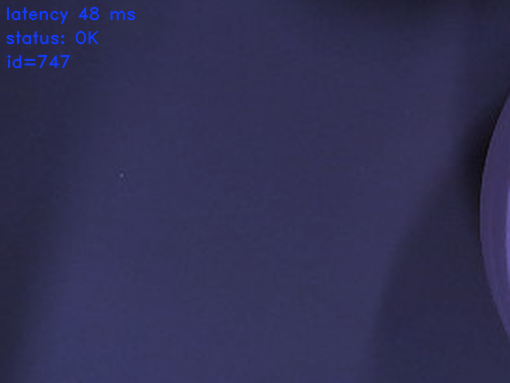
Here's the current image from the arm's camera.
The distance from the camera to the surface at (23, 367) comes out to 34.2 cm.
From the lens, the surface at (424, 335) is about 36.2 cm away.
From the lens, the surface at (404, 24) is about 35.2 cm away.
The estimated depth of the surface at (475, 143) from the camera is 35.9 cm.
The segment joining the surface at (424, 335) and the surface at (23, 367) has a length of 16.2 cm.
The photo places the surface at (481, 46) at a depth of 35.6 cm.
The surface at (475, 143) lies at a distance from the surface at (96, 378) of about 17.9 cm.
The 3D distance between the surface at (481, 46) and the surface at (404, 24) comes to 3.2 cm.
